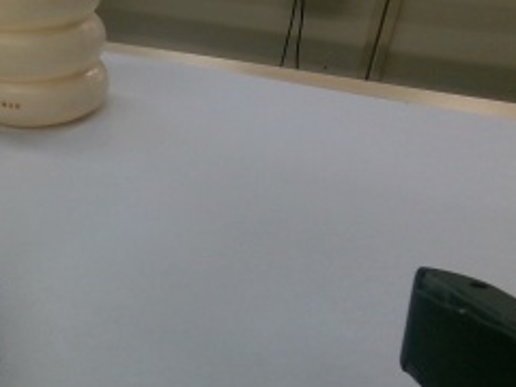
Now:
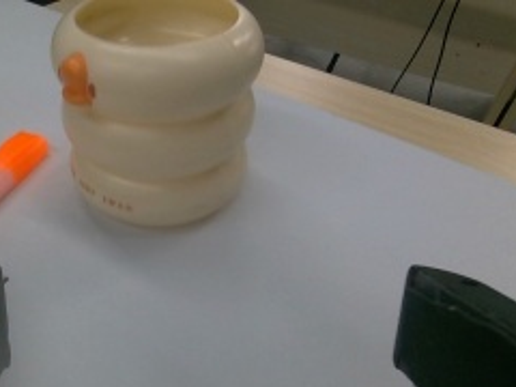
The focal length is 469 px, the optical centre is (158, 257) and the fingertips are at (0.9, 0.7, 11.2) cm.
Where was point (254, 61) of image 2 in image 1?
out of view
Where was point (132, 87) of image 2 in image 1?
out of view
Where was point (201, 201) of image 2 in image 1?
[73, 97]
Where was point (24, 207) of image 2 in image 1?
out of view
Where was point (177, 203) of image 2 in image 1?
[54, 100]
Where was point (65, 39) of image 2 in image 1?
out of view
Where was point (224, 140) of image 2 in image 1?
[83, 47]
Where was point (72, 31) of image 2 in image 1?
out of view
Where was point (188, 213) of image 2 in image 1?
[65, 111]
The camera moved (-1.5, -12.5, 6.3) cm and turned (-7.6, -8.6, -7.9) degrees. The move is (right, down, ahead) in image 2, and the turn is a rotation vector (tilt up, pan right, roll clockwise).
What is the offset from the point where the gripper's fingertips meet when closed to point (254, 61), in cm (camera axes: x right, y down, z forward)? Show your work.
In image 1: out of view, so can't triangulate
Depth by eye ≈ 21.1 cm
Right of the camera = (x - centre x) × depth / focal length = (254 - 158) × 21.1 / 469 = 4.3 cm
Down from the camera = (y - centre y) × depth / focal length = (61 - 257) × 21.1 / 469 = -8.8 cm
Offset = (right, down, depth) - fingertips = (4.3, -8.8, 21.1) - (0.9, 0.7, 11.2) = (3.4, -9.5, 9.9) cm
Between the fingers? no
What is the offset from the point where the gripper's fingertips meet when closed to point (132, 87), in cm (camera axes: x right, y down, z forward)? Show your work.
In image 1: out of view, so can't triangulate
Depth by eye ≈ 19.4 cm
Right of the camera = (x - centre x) × depth / focal length = (132 - 158) × 19.4 / 469 = -1.1 cm
Down from the camera = (y - centre y) × depth / focal length = (87 - 257) × 19.4 / 469 = -7.0 cm
Offset = (right, down, depth) - fingertips = (-1.1, -7.0, 19.4) - (0.9, 0.7, 11.2) = (-2.0, -7.7, 8.2) cm
Between the fingers? no
